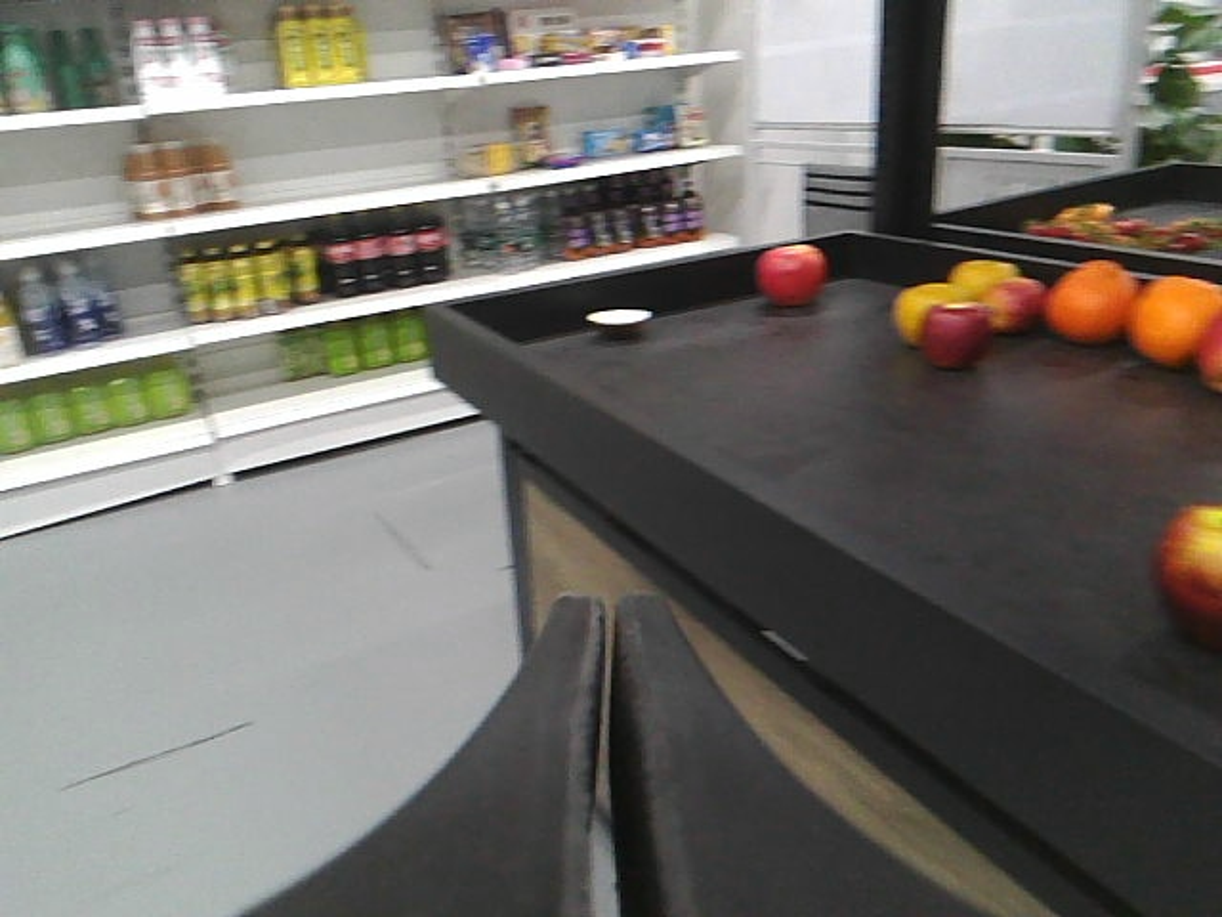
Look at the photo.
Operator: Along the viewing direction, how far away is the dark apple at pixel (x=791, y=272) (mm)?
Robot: 1325 millimetres from the camera.
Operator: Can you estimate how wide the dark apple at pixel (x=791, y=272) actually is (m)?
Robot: Best guess: 0.098 metres.
